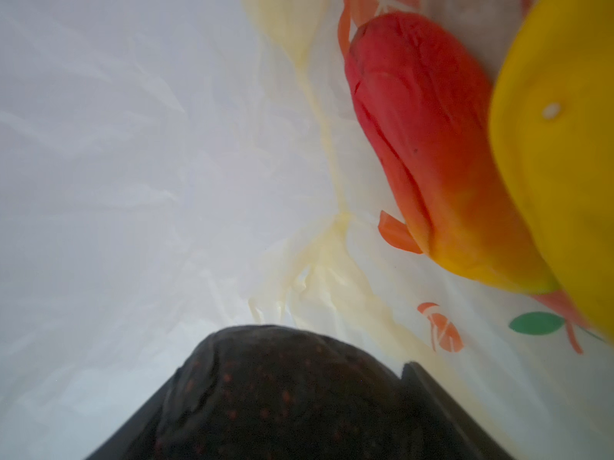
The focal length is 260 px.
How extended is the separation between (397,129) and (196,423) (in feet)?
0.363

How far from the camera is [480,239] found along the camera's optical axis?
0.319 feet

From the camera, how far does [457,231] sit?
0.101 meters

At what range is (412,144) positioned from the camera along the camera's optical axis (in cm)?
10.1

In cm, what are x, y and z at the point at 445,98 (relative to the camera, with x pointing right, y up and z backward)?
(4.9, 4.4, -9.3)

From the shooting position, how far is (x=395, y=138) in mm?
106

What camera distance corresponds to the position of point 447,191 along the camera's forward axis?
9.8 centimetres

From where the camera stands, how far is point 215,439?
59 millimetres

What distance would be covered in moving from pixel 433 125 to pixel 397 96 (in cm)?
1.8

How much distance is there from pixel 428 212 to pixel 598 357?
10.6 centimetres

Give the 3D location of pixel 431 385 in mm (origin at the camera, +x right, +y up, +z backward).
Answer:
(38, -44, -79)

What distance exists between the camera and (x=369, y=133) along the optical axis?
0.118 meters

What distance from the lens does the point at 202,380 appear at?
0.068m

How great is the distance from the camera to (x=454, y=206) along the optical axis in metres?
0.098

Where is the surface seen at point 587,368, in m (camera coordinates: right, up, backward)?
(0.140, -0.065, -0.133)
